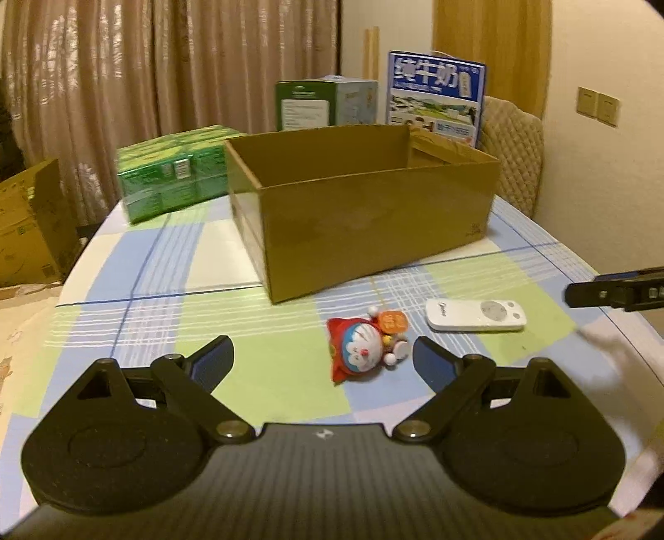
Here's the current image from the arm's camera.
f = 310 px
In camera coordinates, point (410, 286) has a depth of 35 cm.
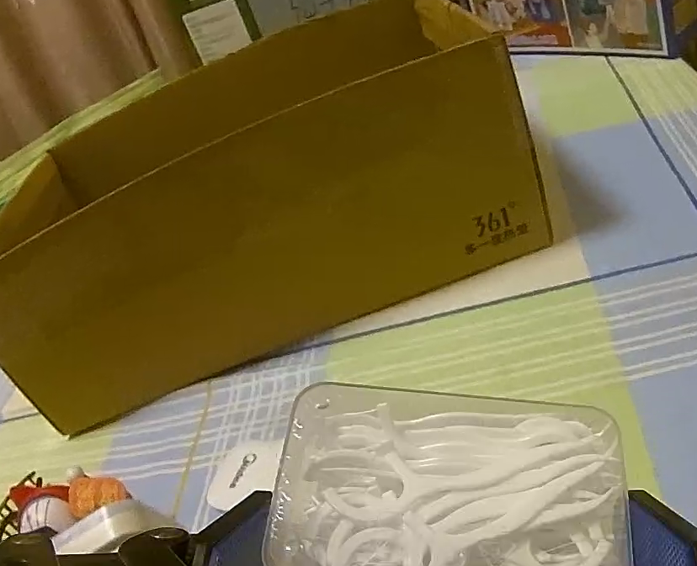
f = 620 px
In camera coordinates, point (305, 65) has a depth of 48 cm.
